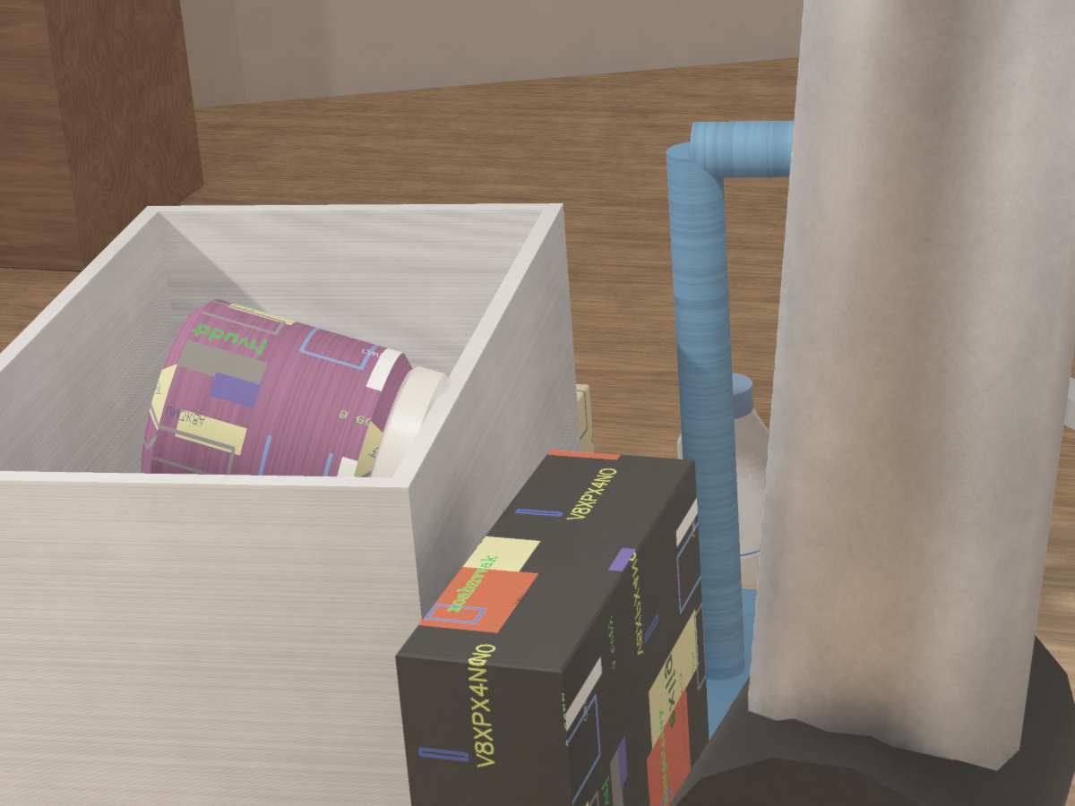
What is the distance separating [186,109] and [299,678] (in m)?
3.101

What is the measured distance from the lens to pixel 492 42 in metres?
4.390

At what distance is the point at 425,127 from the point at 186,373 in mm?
3308

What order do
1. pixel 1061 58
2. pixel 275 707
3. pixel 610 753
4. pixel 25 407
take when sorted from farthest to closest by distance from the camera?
pixel 25 407 → pixel 275 707 → pixel 610 753 → pixel 1061 58

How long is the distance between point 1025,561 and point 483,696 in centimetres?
20.5

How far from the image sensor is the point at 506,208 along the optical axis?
113.0cm

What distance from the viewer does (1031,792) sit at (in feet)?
2.300

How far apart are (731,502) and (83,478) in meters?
0.331

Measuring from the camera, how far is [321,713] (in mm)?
906

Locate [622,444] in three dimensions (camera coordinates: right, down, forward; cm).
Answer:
(10.1, 5.0, 294.8)

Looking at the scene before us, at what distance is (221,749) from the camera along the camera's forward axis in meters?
0.921

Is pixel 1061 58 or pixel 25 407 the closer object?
pixel 1061 58

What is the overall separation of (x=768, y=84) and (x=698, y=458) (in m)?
3.259

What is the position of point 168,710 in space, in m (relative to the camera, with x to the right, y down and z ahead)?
(-0.137, 0.114, 0.919)

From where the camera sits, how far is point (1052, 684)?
0.738m

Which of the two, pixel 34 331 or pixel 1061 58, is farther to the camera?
pixel 34 331

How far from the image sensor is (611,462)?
3.019 ft

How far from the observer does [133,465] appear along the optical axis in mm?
1135

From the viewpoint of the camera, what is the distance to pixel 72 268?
364.8cm

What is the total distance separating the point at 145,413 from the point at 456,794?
0.391 metres

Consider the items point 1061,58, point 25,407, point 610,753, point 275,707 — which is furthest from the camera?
point 25,407

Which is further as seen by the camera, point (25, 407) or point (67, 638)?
point (25, 407)

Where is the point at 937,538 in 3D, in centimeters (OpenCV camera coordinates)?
(10.4, 3.5, 64.4)
